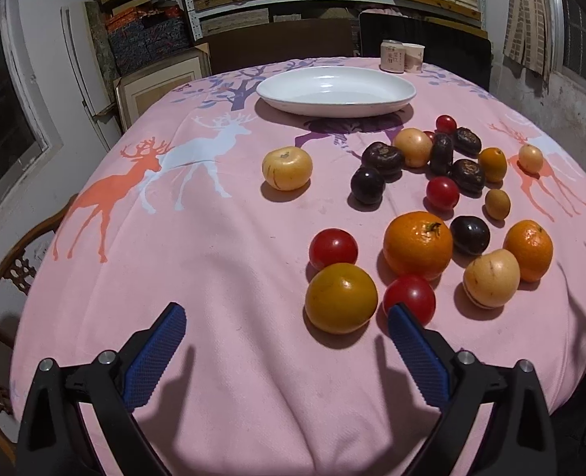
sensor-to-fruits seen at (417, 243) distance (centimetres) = 12.9
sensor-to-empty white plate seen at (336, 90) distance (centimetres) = 38.8
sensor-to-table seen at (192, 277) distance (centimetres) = 16.2
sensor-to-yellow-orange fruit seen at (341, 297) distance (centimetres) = 11.3
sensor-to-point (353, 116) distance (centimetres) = 28.6
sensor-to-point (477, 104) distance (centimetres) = 35.8
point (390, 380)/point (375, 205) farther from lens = point (375, 205)
